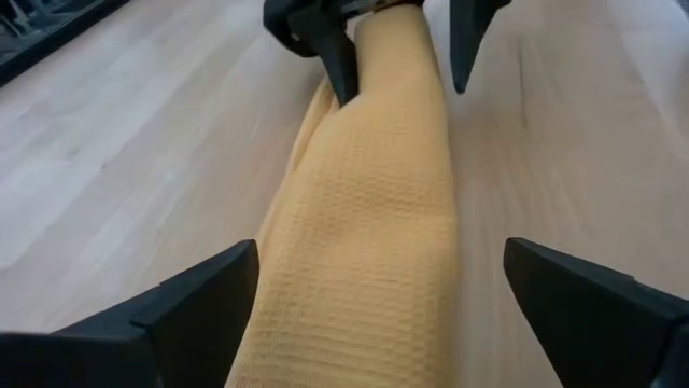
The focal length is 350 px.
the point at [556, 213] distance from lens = 7in.
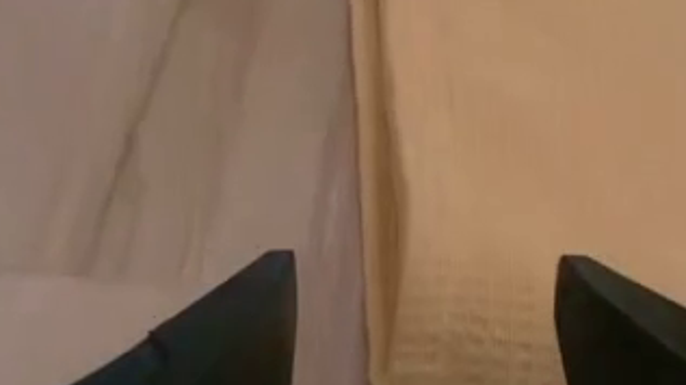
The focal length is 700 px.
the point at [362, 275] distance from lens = 6in.
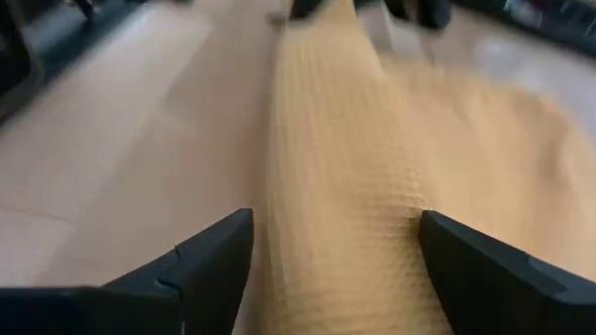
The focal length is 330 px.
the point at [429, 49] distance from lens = 12in.
